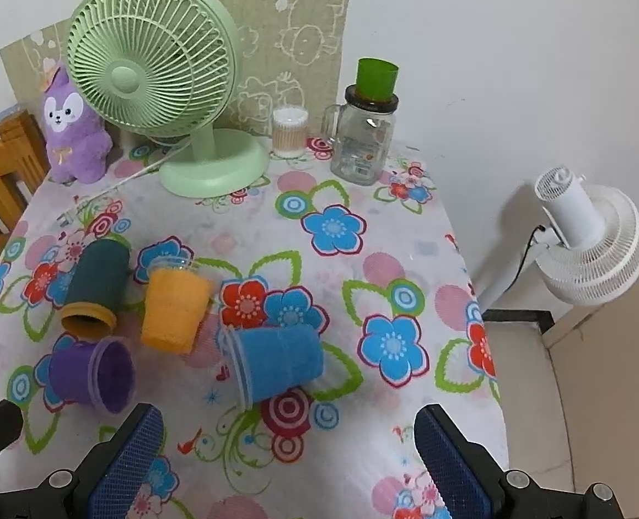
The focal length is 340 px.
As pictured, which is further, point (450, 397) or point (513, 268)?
point (513, 268)

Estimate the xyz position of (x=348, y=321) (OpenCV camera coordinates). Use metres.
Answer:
(0.032, 0.067, 0.364)

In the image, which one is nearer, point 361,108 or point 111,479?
point 111,479

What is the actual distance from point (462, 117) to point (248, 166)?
1.344ft

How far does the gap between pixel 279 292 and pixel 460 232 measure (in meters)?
0.615

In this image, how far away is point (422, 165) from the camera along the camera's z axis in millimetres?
576

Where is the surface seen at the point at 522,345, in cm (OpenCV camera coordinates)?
(86.7, 32.3, 121.4)

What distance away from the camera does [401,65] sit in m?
0.495

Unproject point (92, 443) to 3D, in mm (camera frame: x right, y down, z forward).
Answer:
(-225, 176, 244)

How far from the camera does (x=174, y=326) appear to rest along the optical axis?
0.942 feet

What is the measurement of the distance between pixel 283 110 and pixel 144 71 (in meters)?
0.266

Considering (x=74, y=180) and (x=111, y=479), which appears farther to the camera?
(x=74, y=180)

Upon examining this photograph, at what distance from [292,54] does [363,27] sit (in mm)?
121

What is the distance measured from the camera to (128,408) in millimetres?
274

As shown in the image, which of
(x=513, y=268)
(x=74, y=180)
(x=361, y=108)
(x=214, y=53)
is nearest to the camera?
(x=214, y=53)

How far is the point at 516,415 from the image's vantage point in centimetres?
104.0

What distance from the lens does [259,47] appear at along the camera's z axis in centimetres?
45.8

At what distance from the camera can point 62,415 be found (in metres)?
0.255

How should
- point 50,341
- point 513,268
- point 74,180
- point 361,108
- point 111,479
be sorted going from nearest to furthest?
point 111,479
point 50,341
point 361,108
point 74,180
point 513,268

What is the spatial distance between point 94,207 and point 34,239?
4.58 inches

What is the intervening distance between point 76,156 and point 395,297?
0.532 metres

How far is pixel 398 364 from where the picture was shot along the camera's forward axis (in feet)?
1.111

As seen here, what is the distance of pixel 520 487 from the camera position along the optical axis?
0.060 metres
